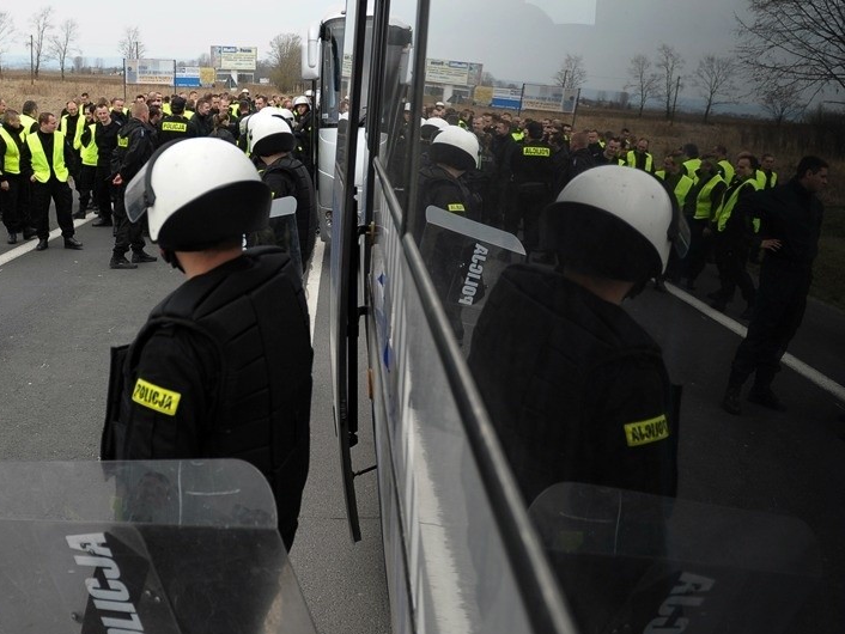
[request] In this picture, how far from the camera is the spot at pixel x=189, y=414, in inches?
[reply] 129.1 in.
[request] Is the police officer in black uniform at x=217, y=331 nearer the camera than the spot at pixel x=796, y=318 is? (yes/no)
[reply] No.
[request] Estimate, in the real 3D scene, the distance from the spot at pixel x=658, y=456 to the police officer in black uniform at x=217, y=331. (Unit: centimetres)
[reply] 159.2 cm.
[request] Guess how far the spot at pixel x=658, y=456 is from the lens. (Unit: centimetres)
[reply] 190.5 cm.
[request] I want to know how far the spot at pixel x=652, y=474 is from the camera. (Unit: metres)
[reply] 1.899 m.
